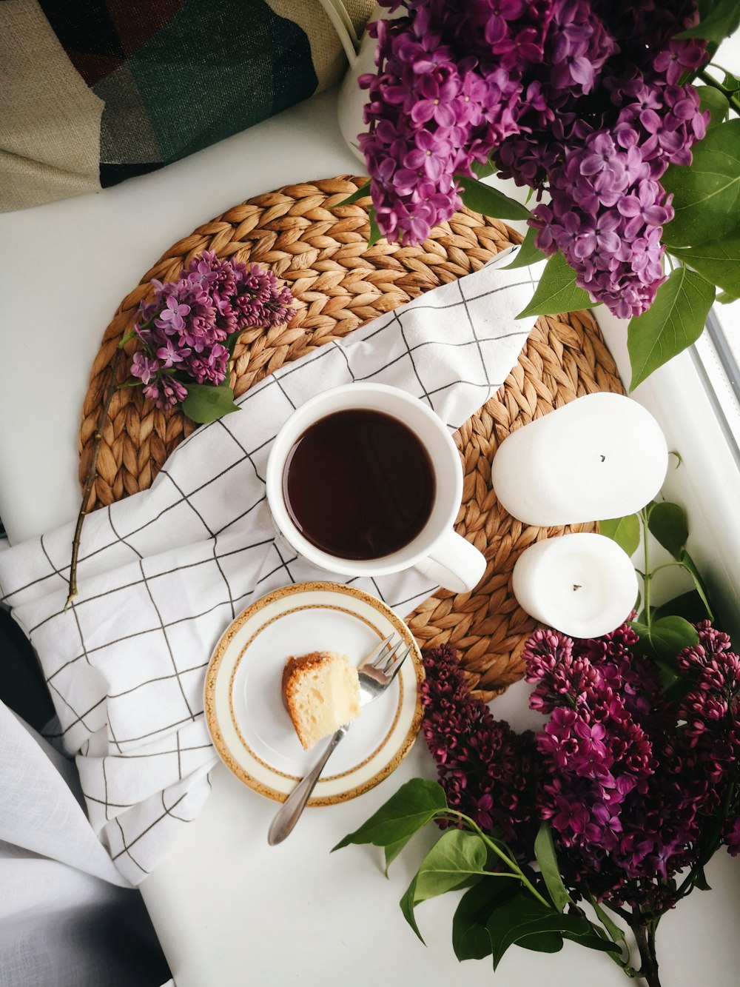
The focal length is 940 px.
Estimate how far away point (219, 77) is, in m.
0.59
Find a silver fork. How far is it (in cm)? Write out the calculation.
Position in the image: (370, 691)
Endpoints: (269, 843), (399, 640)
Size in pixels = √((399 − 269)² + (843 − 640)²) = 241 px
Actual size ≈ 15.2 cm
Depth = focal length × actual size ÷ size in pixels = 940 × 15.2 ÷ 241 = 59.3 cm
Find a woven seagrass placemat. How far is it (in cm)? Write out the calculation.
Position in the image: (333, 314)
Endpoints: (171, 246), (593, 527)
Size in pixels = √((593 − 171)² + (527 − 246)²) = 507 px
Actual size ≈ 33.8 cm
Depth = focal length × actual size ÷ size in pixels = 940 × 33.8 ÷ 507 = 62.7 cm
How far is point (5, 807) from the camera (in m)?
0.54
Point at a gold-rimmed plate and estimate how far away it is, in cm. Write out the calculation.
Position in the image: (265, 711)
Endpoints: (284, 800), (324, 583)
Size in pixels = √((324 − 284)² + (800 − 583)²) = 221 px
Actual size ≈ 14.1 cm
Depth = focal length × actual size ÷ size in pixels = 940 × 14.1 ÷ 221 = 60.0 cm
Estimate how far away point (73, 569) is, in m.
0.59
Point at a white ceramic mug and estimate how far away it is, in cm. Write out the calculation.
Position in the image: (446, 503)
Endpoints: (304, 405), (476, 584)
Size in pixels = √((476 − 304)² + (584 − 405)²) = 248 px
Actual size ≈ 14.8 cm
Depth = focal length × actual size ÷ size in pixels = 940 × 14.8 ÷ 248 = 56.1 cm
